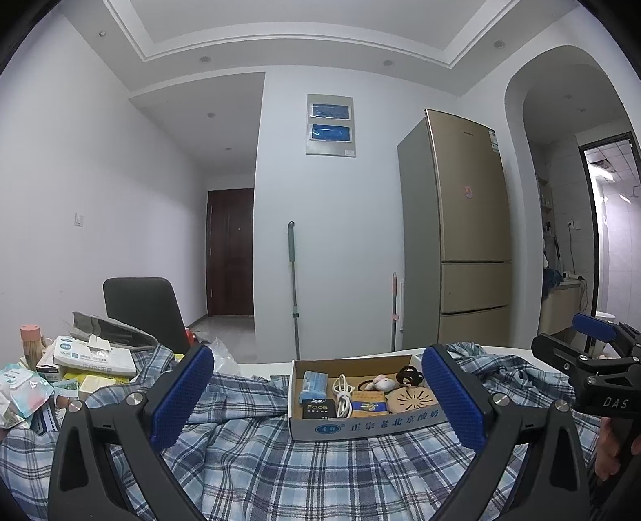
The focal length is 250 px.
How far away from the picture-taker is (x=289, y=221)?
1.508 meters

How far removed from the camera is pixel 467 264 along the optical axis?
109.5 cm

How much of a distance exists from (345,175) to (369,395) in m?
1.425

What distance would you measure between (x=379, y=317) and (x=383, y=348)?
21.6 centimetres

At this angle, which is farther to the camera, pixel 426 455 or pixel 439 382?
pixel 426 455

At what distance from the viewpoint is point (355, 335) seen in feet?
5.025

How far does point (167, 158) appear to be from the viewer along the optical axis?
242.9 cm

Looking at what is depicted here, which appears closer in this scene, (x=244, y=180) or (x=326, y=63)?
(x=326, y=63)

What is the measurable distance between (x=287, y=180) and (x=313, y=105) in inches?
24.31

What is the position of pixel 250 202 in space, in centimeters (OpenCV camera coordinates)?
(-119.2, -99.6, 409.1)

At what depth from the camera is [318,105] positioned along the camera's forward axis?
60.22 inches

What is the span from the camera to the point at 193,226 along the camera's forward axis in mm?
3435

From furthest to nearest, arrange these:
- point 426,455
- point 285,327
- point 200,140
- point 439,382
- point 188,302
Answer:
1. point 188,302
2. point 200,140
3. point 285,327
4. point 426,455
5. point 439,382

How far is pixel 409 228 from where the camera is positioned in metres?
1.475

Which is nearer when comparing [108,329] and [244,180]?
[108,329]

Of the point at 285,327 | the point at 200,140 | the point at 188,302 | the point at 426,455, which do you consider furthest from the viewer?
the point at 188,302

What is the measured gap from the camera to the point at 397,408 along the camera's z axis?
301 mm

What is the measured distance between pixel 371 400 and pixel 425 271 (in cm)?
107.3

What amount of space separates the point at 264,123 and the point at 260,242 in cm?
82.2

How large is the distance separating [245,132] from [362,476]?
3.135 metres

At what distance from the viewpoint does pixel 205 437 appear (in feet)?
0.733

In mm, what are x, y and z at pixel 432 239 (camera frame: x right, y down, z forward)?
(573, -111, 1196)

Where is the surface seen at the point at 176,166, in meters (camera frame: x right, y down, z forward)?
(-1.847, -1.239, 2.689)
